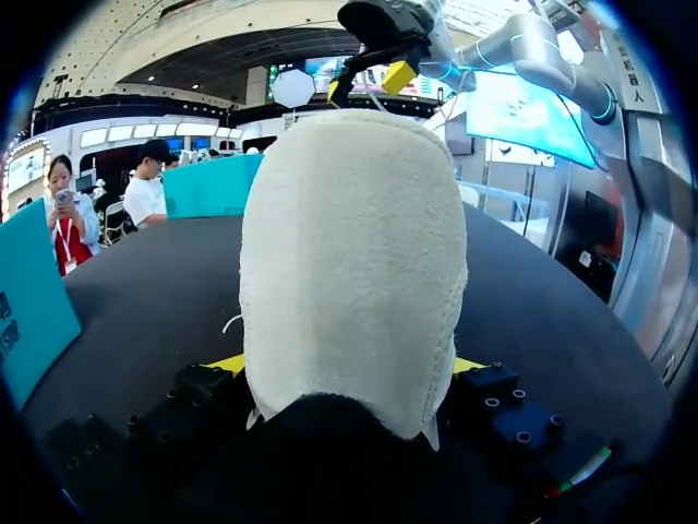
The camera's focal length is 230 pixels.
The distance from the camera to the spot at pixel 320,222 is 52 mm.
The distance between the lens and the spot at pixel 187,364 is 118 mm.
The distance between the lens and the spot at pixel 185,114 is 4622 mm.
The depth of the spot at pixel 153,263 exceeds that of the spot at pixel 213,284 by 36 mm.
Between the spot at pixel 231,308 and the spot at pixel 539,214, the one that lies farther from the camera is the spot at pixel 539,214.
distance from the spot at pixel 213,284 to the spot at pixel 231,308 is roughly 55 mm
